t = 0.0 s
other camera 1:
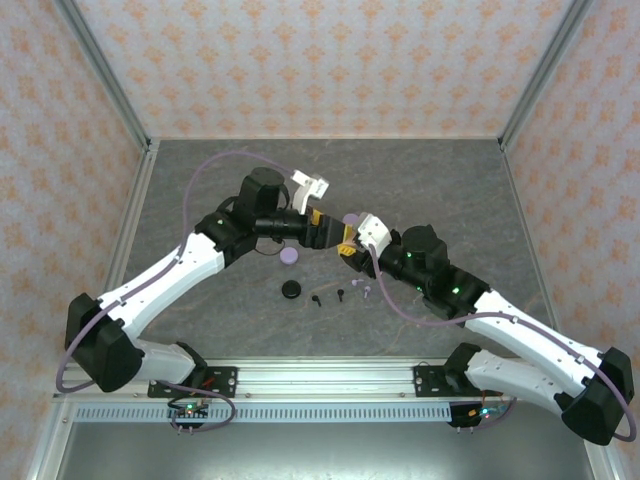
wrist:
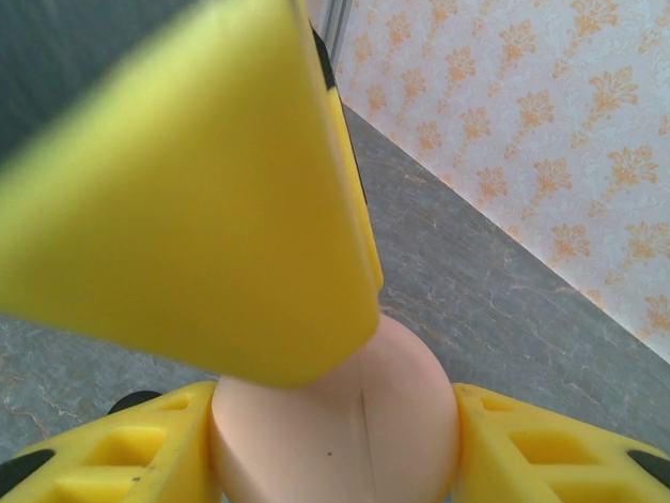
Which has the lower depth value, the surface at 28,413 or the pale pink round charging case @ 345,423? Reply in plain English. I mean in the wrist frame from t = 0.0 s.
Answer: The nearer to the camera, of the surface at 28,413 and the pale pink round charging case @ 345,423, is the pale pink round charging case @ 345,423.
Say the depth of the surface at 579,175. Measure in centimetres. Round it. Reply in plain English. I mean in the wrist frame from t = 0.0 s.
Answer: The depth at the surface at 579,175 is 55 cm.
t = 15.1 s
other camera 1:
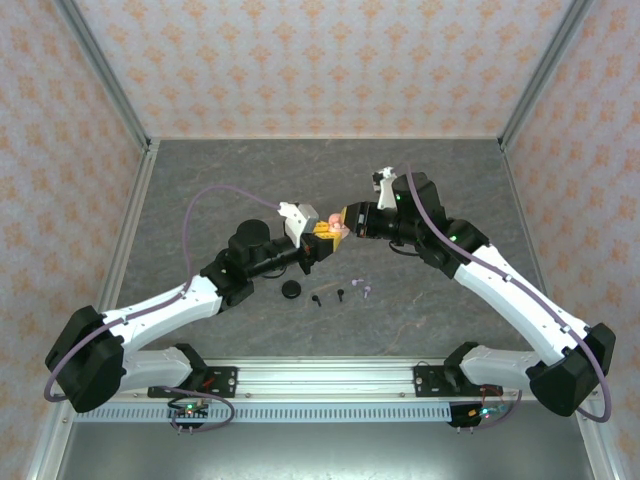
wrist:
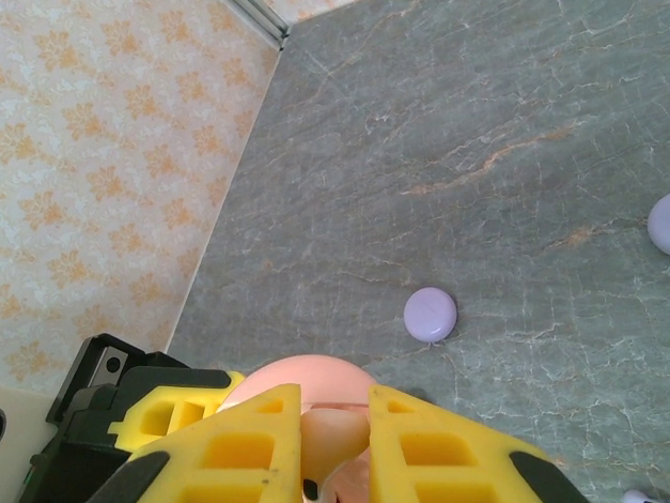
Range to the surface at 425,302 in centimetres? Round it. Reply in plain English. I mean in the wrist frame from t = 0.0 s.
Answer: Measured from the camera, the surface at 425,302 is 48 cm away.
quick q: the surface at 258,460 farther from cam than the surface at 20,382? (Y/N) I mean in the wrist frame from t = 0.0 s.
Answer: N
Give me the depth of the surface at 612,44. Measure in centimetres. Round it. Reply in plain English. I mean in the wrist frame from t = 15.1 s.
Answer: Seen from the camera, the surface at 612,44 lies at a depth of 36 cm.
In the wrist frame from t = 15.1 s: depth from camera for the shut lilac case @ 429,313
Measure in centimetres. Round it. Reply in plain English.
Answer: The shut lilac case @ 429,313 sits 37 cm from the camera.
